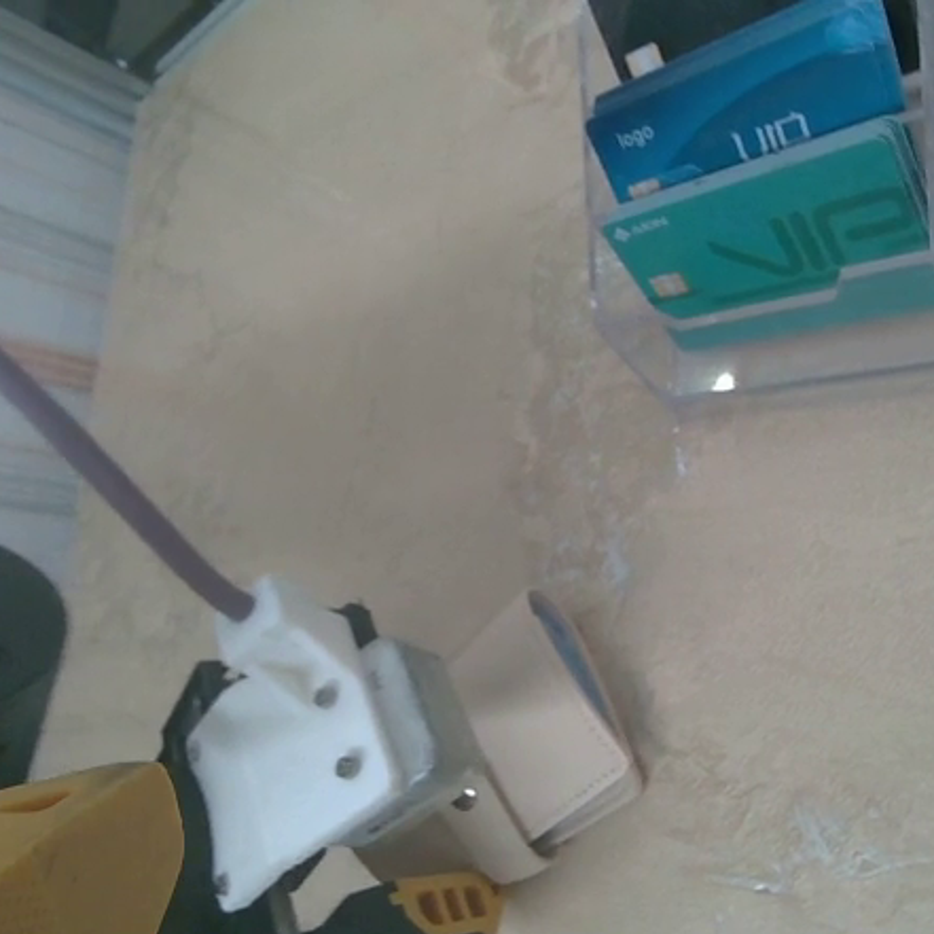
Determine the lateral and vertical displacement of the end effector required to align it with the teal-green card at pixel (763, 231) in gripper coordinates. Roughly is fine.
right 5 cm, then up 4 cm
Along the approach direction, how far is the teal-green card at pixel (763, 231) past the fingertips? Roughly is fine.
17 cm
